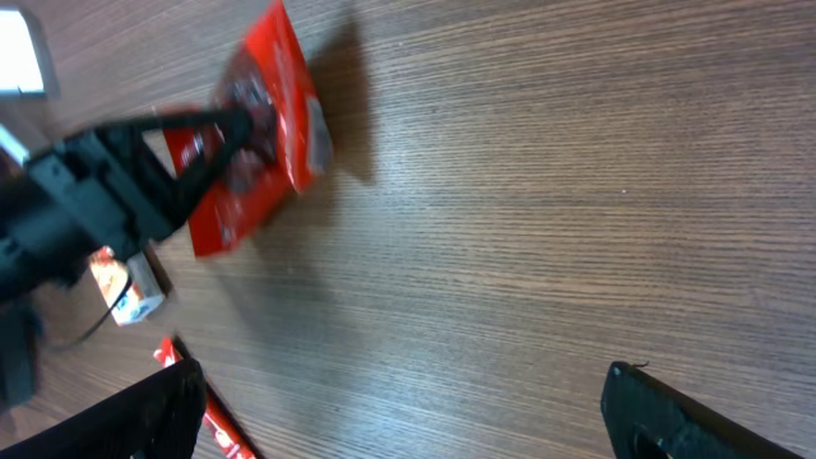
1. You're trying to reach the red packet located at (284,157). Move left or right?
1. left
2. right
1
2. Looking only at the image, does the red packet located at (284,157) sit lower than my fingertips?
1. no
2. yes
1
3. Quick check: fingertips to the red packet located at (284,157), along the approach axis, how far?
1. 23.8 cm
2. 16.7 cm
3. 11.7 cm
2
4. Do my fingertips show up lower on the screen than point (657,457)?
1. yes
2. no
2
